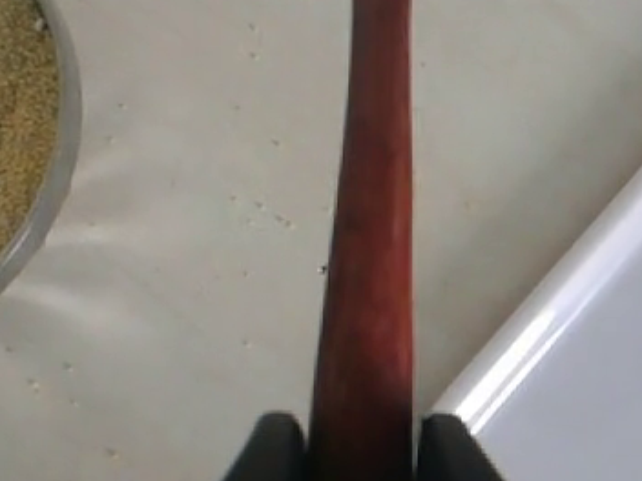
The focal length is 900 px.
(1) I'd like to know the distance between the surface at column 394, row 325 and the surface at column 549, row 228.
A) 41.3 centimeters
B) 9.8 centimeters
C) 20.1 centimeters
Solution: C) 20.1 centimeters
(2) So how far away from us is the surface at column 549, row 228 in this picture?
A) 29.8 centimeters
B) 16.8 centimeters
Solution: A) 29.8 centimeters
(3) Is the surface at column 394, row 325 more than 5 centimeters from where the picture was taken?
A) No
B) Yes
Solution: B) Yes
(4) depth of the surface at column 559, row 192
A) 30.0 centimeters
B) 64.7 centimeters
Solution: A) 30.0 centimeters
